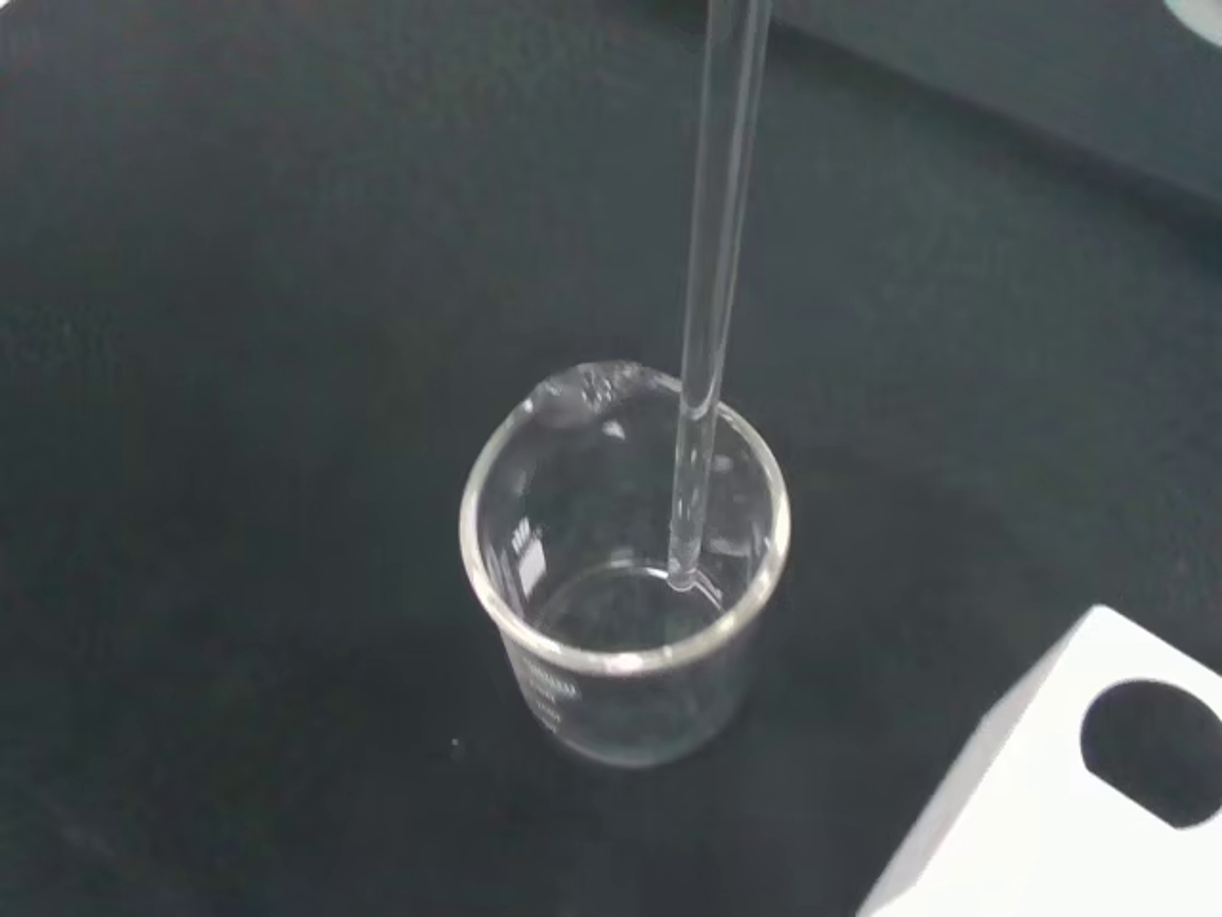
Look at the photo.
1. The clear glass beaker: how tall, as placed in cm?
9.9 centimetres.
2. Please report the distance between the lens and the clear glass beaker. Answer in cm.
30.1 centimetres.
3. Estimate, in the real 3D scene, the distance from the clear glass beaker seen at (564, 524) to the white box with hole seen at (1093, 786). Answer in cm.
13.7 centimetres.
